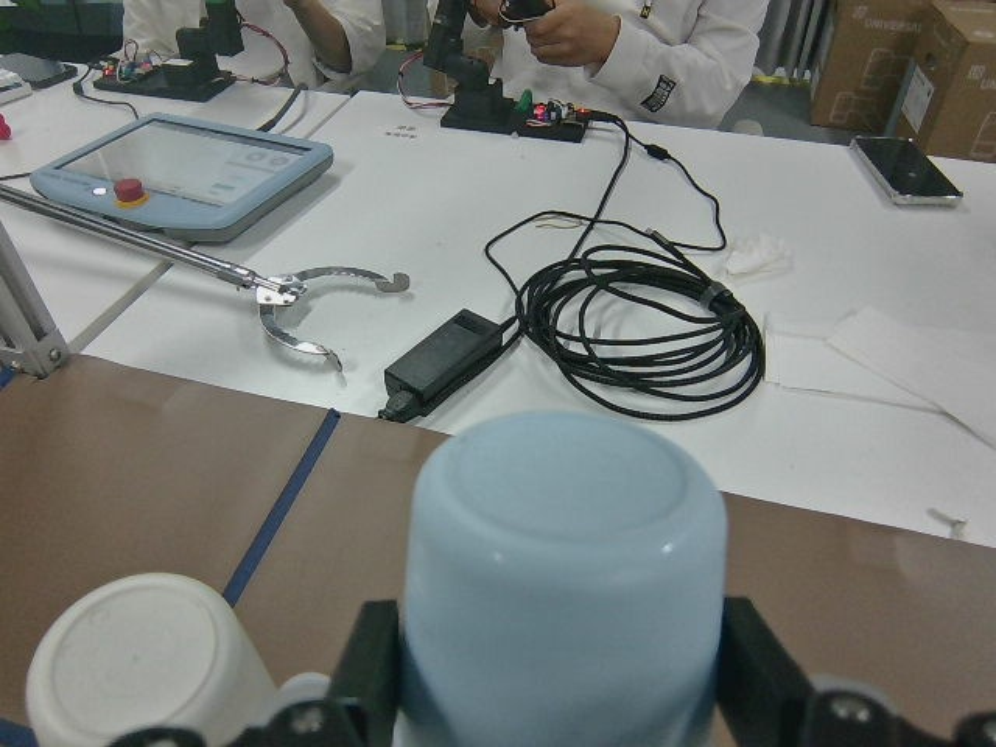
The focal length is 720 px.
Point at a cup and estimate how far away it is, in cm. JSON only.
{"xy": [562, 610], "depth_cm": 11.0}
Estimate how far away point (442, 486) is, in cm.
12.6
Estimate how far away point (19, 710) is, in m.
0.351
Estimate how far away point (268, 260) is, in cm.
75.7
